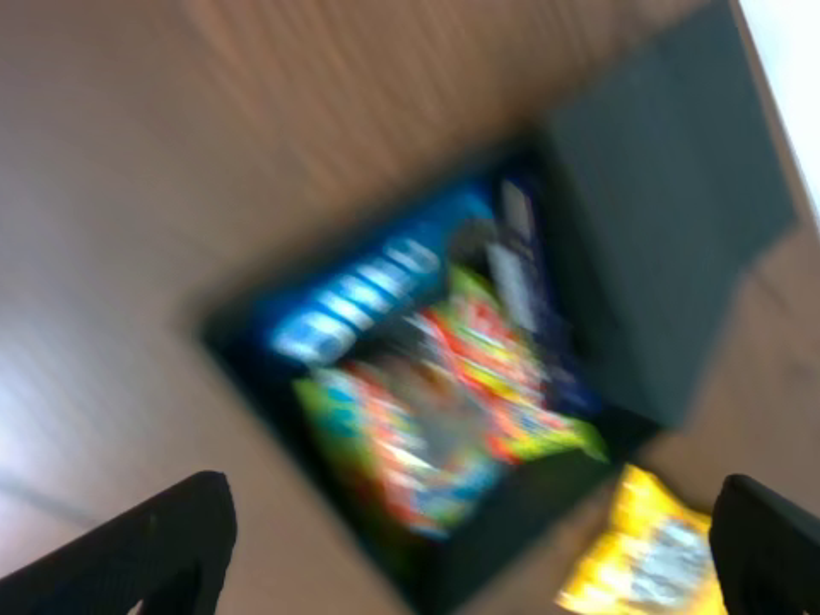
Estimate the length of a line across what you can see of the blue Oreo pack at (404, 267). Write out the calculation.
Real span ≈ 12.8 cm
Opposite edges: (274, 348), (490, 214)
Span in the image = √((490 − 274)² + (348 − 214)²) = 254 px
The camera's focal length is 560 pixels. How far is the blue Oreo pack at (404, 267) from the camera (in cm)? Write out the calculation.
Distance = focal length × real span ÷ span in the image = 560 × 12.8 ÷ 254 = 28.2 cm
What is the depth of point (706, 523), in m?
0.431
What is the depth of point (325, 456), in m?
0.284
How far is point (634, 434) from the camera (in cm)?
32.7
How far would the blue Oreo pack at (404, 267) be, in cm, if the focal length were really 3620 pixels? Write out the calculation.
Distance = focal length × real span ÷ span in the image = 3620 × 12.8 ÷ 254 = 182.4 cm
